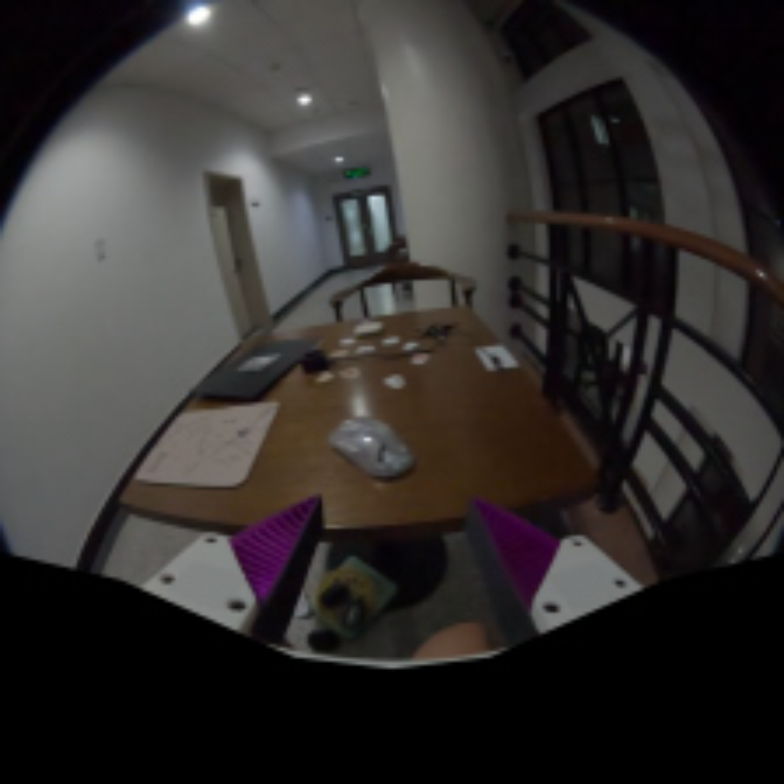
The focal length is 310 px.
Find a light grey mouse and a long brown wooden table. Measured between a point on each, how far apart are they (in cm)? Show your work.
Light grey mouse: pixel (376, 449), depth ≈ 35.9 cm
Long brown wooden table: pixel (474, 439), depth ≈ 38.8 cm
Difference in the image plane ≈ 12.6 cm
Depth difference = 38.8 - 35.9 = 2.9 cm
Straight-line distance = √(difference in the image plane² + depth difference²) = √(12.6² + 2.9²) = 12.9 cm
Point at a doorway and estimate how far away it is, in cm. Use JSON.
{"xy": [365, 222], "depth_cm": 620.8}
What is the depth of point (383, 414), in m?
0.47
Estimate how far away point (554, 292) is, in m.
1.14
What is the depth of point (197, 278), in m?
2.21
